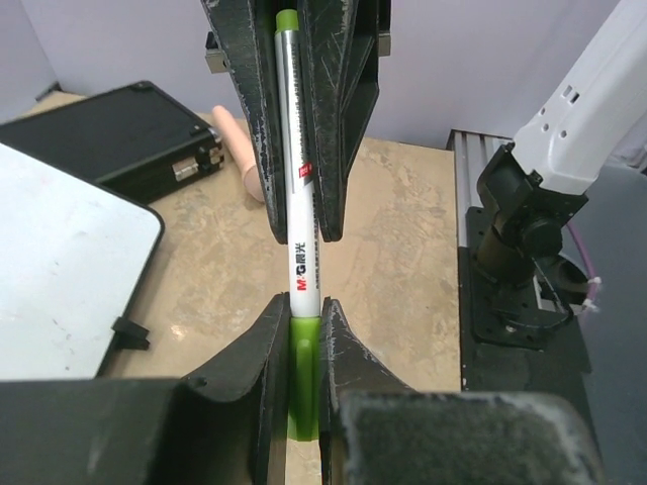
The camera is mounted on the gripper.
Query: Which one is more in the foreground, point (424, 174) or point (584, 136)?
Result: point (584, 136)
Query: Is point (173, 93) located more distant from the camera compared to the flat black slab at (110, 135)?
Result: yes
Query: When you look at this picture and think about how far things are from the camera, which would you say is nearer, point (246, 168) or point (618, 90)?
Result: point (618, 90)
